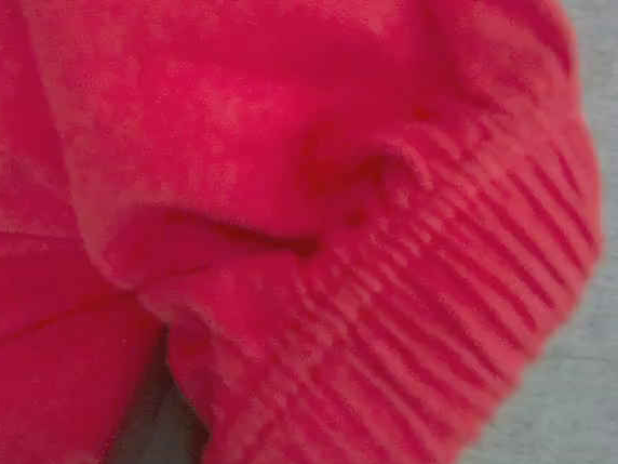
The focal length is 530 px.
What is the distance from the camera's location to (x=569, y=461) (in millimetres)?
138

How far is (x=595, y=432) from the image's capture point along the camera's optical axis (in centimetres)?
13.8

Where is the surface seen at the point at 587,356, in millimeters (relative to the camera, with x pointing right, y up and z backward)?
(63, -28, -133)

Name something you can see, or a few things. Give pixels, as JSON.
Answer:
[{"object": "ribbed elastic waistband", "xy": [403, 328]}]

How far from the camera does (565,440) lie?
0.137 meters

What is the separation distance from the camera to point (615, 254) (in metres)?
0.129

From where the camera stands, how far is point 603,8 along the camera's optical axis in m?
0.116

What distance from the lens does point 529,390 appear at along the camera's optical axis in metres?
0.132

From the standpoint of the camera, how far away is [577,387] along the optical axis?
0.442 ft

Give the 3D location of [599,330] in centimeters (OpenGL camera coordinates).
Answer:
(6.5, -2.2, -13.3)

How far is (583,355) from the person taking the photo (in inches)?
5.24
